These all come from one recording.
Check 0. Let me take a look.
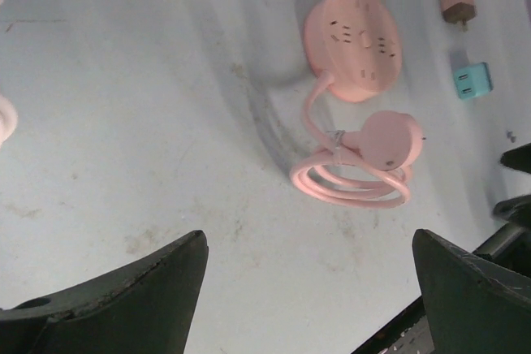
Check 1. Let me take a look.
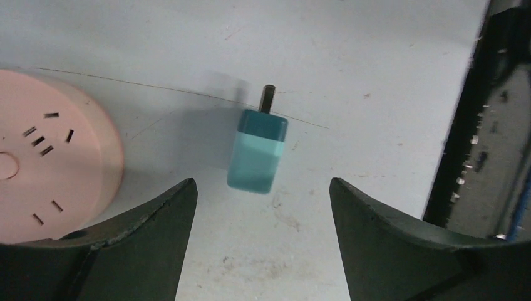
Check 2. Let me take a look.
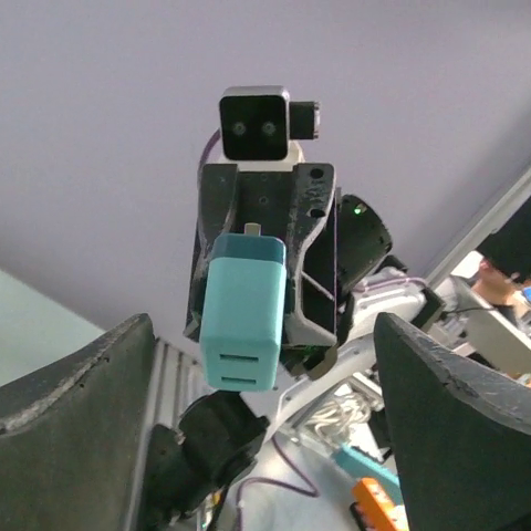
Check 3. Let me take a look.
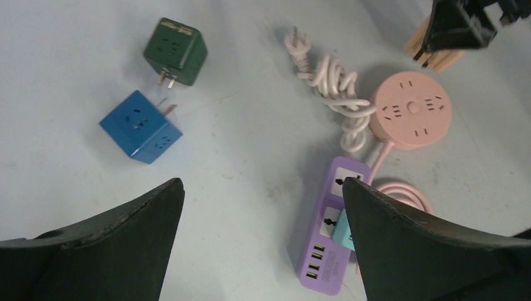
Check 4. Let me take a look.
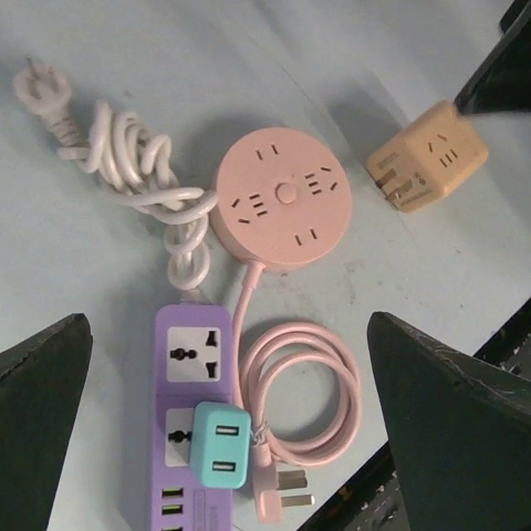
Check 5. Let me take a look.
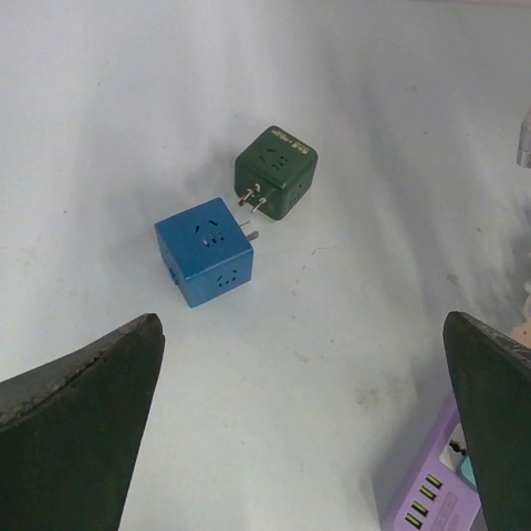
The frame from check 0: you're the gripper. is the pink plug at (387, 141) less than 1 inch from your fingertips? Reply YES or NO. NO
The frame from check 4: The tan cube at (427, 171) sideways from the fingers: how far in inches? 5.4 inches right
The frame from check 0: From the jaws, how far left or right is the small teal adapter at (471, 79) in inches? 8.0 inches right
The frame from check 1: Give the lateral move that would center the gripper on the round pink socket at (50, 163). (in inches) 4.5 inches left
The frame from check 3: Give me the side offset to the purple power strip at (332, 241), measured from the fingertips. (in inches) 3.1 inches right
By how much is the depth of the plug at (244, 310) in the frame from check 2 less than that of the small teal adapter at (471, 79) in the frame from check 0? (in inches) 11.2 inches
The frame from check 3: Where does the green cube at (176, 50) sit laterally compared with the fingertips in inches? 4.2 inches left
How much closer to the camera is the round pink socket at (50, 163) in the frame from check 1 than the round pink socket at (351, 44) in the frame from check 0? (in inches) 6.6 inches
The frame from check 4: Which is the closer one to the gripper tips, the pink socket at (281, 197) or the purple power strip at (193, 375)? the purple power strip
